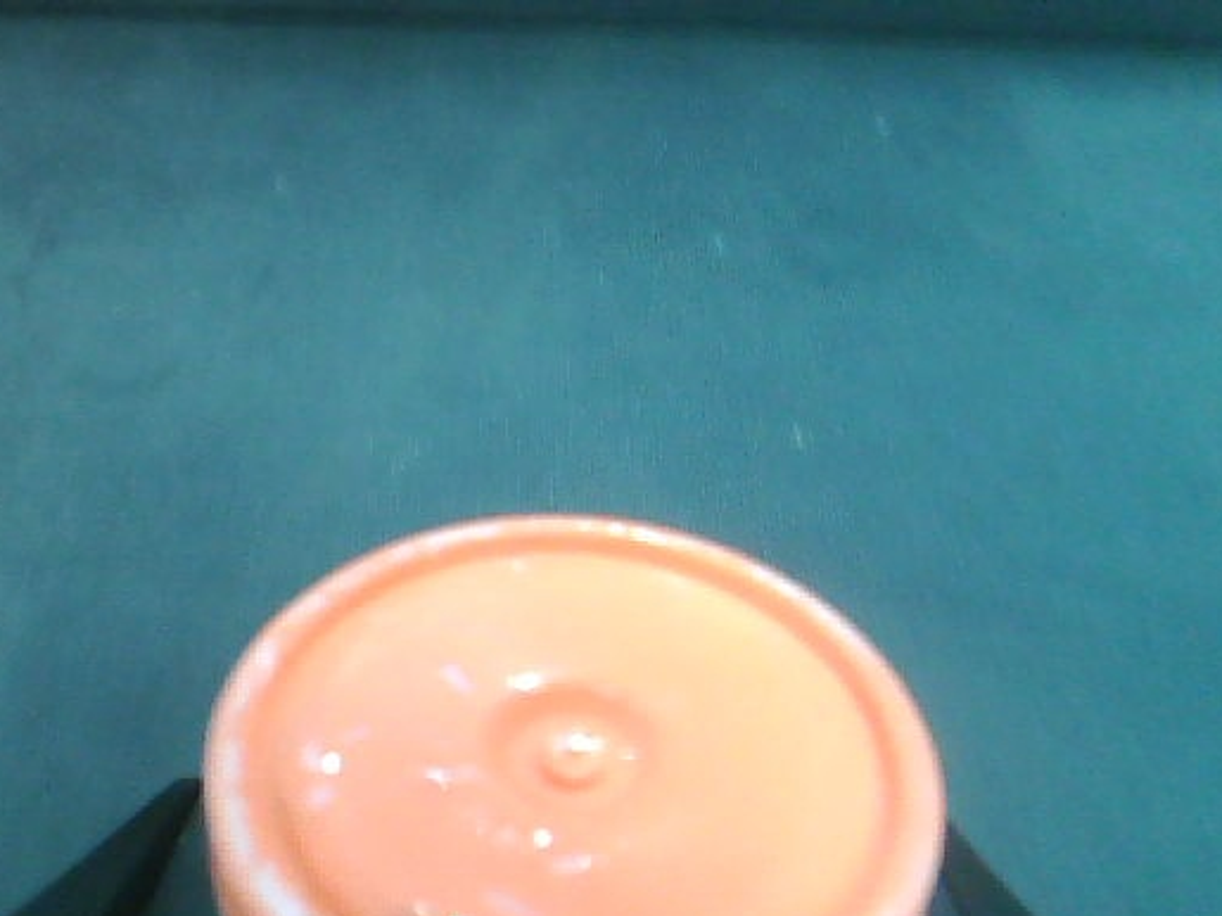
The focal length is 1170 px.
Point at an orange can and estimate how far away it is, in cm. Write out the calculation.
Location: (577, 805)
Edge pixels: (209, 828), (940, 828)
Size in pixels = 940 - 209 = 731 px
Real size ~ 4.9 cm
Distance = focal length * real size / size in pixels = 1170 * 4.9 / 731 = 7.8 cm
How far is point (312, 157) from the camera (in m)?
0.553
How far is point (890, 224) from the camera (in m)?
0.528
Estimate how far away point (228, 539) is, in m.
0.417
